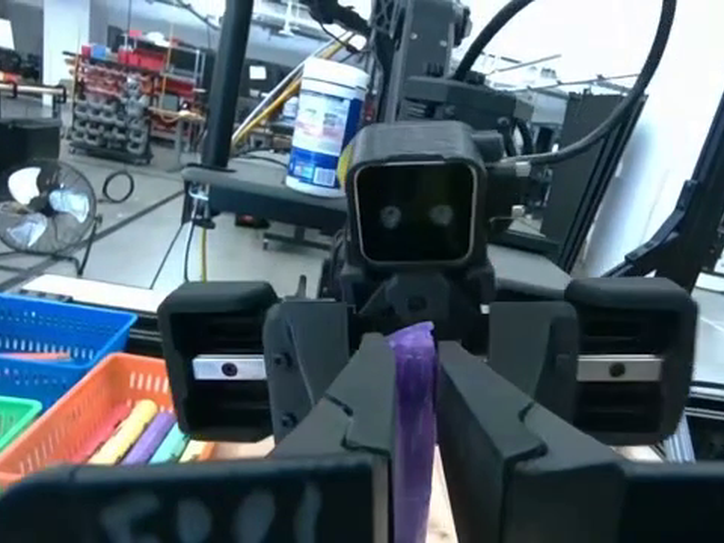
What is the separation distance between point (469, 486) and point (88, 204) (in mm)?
3169

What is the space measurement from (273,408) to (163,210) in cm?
412.0

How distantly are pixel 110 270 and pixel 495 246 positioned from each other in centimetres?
227.2

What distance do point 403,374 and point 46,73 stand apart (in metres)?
5.233

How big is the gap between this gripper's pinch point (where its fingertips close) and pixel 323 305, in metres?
0.061

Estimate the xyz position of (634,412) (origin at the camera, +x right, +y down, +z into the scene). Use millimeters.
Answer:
(100, 52, 175)

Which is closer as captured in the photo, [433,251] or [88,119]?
[433,251]

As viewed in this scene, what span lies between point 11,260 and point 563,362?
3.115 meters

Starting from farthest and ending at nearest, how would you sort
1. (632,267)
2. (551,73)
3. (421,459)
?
(551,73)
(632,267)
(421,459)

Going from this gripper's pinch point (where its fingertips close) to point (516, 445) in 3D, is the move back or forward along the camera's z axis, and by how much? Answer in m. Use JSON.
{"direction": "back", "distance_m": 0.048}

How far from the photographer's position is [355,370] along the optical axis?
0.087 metres

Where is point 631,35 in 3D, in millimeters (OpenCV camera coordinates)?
(2079, -1823, 3696)

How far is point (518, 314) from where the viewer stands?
0.507ft

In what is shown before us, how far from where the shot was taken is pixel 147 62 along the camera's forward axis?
14.628ft

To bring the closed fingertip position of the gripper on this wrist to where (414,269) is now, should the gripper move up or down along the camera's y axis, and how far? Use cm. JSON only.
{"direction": "up", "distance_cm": 2.1}

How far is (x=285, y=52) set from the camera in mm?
4267

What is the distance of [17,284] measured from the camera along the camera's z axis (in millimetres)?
2378

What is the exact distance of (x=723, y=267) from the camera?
15.633 feet

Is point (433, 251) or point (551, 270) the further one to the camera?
point (551, 270)

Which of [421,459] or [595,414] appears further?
[595,414]

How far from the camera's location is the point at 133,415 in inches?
15.46

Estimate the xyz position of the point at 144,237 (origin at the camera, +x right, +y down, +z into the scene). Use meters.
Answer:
(-1.437, -0.224, 3.257)

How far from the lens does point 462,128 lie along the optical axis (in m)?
0.183

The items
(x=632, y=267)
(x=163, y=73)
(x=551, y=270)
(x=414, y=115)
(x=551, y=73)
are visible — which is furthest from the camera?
(x=163, y=73)

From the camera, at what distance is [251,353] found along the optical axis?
0.182 m

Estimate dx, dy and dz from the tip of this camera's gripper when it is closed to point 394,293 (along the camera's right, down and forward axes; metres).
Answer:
(-0.001, -0.012, 0.074)

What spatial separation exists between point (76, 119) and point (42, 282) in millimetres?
4544
